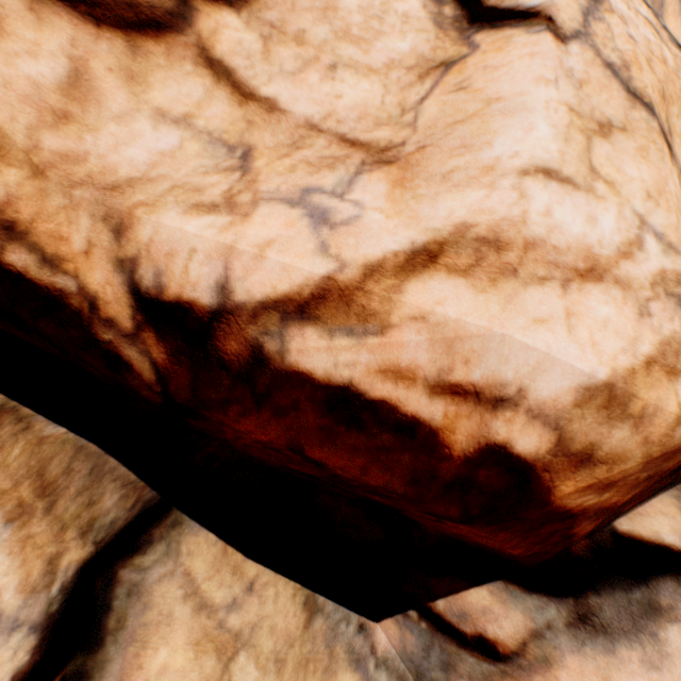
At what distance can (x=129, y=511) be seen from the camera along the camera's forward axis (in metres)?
3.80

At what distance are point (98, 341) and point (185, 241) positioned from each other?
3.83 feet

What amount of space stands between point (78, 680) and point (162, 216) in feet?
13.4

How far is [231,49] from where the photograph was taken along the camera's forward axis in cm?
316

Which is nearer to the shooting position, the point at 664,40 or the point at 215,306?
the point at 215,306

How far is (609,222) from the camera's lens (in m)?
2.78

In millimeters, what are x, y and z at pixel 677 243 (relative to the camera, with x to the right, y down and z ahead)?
(2934, -848, 2967)

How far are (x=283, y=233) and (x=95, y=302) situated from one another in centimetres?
166

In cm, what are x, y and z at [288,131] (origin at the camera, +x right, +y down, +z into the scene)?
(-49, -198, 322)

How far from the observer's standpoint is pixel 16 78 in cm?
252

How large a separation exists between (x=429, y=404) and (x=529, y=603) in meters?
2.51

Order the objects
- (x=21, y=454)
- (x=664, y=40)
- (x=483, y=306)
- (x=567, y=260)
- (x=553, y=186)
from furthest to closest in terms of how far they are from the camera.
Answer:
(x=664, y=40) > (x=21, y=454) > (x=553, y=186) > (x=567, y=260) > (x=483, y=306)

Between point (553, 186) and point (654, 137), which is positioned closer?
point (553, 186)

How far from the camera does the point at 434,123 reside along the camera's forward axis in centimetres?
331

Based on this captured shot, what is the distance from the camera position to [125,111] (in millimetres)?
2848

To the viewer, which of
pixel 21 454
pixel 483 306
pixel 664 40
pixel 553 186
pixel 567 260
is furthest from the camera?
pixel 664 40

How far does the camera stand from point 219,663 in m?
3.35

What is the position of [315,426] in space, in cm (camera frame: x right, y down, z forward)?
(-19, 65, 260)

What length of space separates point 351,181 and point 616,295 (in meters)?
2.24

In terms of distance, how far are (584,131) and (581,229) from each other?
1.18m

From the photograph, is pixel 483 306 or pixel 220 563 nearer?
pixel 483 306

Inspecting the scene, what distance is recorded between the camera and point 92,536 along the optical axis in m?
3.63

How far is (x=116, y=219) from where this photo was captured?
260 centimetres
